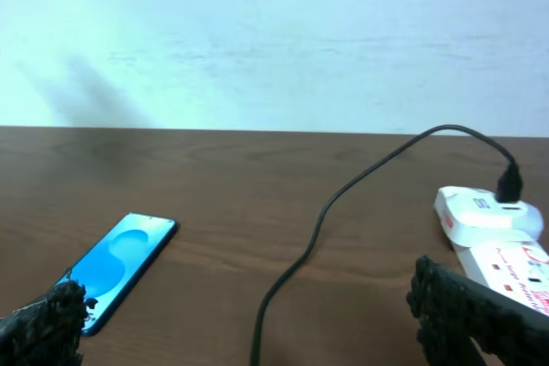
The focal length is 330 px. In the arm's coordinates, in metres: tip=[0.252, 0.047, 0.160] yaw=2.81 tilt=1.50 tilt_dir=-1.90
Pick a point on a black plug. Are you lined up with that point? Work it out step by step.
Black plug: pixel (508, 186)
Spot straight below the gripper: below the image
Offset right in the image ≈ 0.232 m
Offset up in the image ≈ 0.181 m
Image right, in the arm's axes = (cos(yaw), sin(yaw)) = (cos(2.81), sin(2.81)) = (-0.946, 0.326)
Image up, in the arm's axes = (-sin(yaw), cos(yaw)) = (-0.326, -0.946)
Move = offset right × image right + offset up × image up = 0.232 × (-0.946, 0.326) + 0.181 × (-0.326, -0.946) = (-0.278, -0.096) m
New position = tip + move = (0.252, 0.047) + (-0.278, -0.096) = (-0.026, -0.049) m
Length of the move = √((-0.278)² + (-0.096)²) = 0.294 m
Lined up (within 0.02 m)? 0.294 ≥ 0.02, so no
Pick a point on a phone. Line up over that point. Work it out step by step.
Phone: pixel (111, 267)
Spot straight below the gripper: below the image
Offset right in the image ≈ -0.133 m
Offset up in the image ≈ 0.181 m
Image right, in the arm's axes = (cos(yaw), sin(yaw)) = (cos(2.81), sin(2.81)) = (-0.946, 0.326)
Image up, in the arm's axes = (-sin(yaw), cos(yaw)) = (-0.326, -0.946)
Move = offset right × image right + offset up × image up = -0.133 × (-0.946, 0.326) + 0.181 × (-0.326, -0.946) = (0.067, -0.215) m
New position = tip + move = (0.252, 0.047) + (0.067, -0.215) = (0.319, -0.168) m
Length of the move = √(0.067² + (-0.215)²) = 0.225 m
Lined up before moving (within 0.02 m)? 0.225 ≥ 0.02, so no
